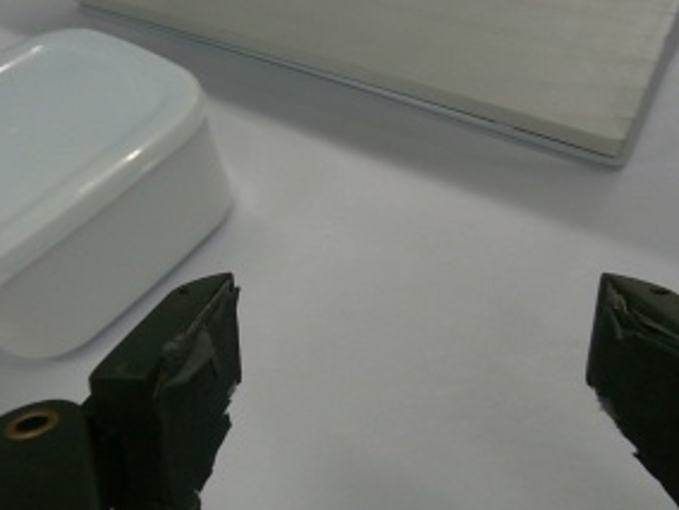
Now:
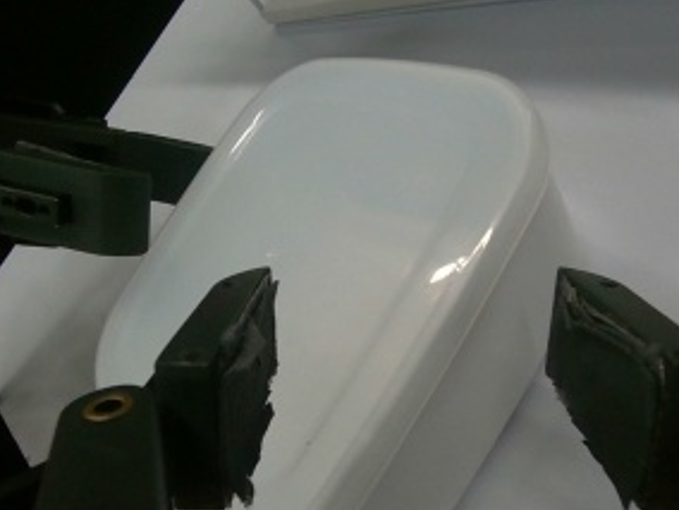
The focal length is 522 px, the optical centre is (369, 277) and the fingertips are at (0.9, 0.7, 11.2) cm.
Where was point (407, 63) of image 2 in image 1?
[144, 50]
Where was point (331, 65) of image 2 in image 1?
[98, 36]
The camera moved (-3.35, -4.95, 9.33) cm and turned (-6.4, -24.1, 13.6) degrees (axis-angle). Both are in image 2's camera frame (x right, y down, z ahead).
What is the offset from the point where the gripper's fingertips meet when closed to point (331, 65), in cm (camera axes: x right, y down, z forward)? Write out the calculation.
In image 1: (98, 36)
Lens distortion: too large to triangulate
Depth by eye ≈ 15.7 cm
Right of the camera = (x − centre x) × depth ÷ focal length = (331 − 369) × 15.7 ÷ 522 = -1.1 cm
Down from the camera = (y − centre y) × depth ÷ focal length = (65 − 277) × 15.7 ÷ 522 = -6.4 cm
Offset = (right, down, depth) − fingertips = (-1.1, -6.4, 15.7) − (0.9, 0.7, 11.2) = (-2.0, -7.1, 4.5) cm
Between the fingers? no
